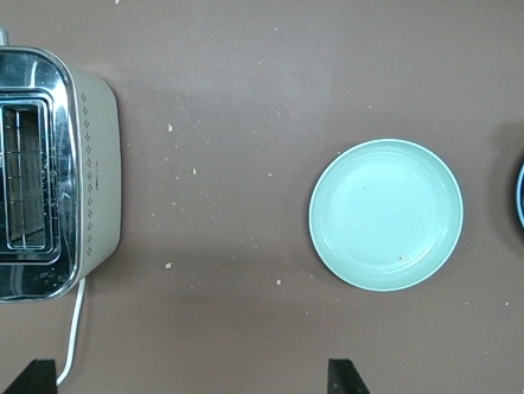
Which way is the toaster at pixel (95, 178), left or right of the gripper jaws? left
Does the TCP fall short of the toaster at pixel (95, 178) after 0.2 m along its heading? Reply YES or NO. YES
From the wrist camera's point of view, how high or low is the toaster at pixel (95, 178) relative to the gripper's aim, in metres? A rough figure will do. up 0.05
